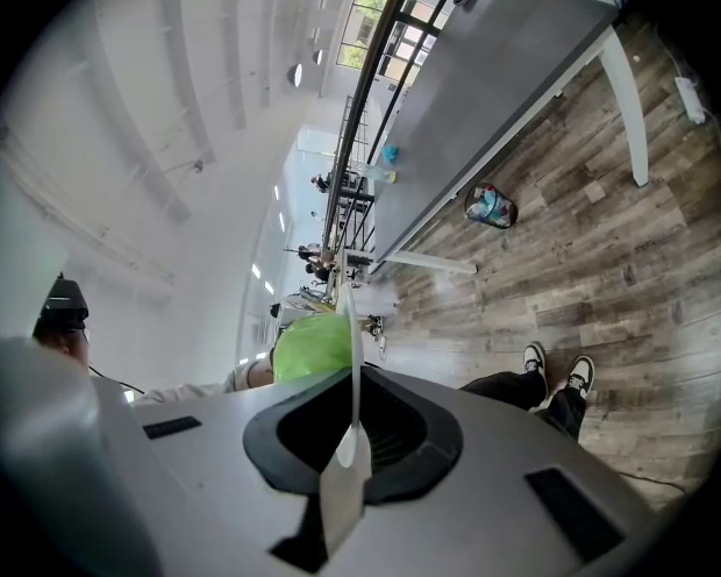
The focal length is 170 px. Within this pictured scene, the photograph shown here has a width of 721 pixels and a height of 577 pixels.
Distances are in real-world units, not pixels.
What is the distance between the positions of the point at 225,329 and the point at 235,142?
355.5 centimetres

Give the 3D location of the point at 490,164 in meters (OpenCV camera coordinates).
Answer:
(0.749, -0.714, 0.745)

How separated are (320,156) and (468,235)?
4891mm

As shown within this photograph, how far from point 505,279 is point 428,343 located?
30.21 inches

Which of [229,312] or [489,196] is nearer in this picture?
[489,196]

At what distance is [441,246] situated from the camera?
123.5 cm

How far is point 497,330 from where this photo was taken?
75.1 centimetres

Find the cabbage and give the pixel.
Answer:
[309,348]

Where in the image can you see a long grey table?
(486,97)

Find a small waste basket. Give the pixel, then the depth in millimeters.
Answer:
[491, 207], 652 millimeters

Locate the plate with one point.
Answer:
(354, 340)

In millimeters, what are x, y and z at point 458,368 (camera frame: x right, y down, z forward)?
(621, 504, 967)

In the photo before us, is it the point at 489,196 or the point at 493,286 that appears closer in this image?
the point at 489,196

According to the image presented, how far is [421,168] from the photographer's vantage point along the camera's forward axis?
475 millimetres

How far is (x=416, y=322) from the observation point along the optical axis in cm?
149.2

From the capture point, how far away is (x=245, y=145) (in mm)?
2551

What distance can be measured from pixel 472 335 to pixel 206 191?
12.980 feet

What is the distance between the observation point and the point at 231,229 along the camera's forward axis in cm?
257.8

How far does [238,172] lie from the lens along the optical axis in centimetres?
254.6

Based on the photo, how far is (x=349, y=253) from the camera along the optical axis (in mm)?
2028

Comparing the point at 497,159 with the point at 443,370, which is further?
the point at 443,370
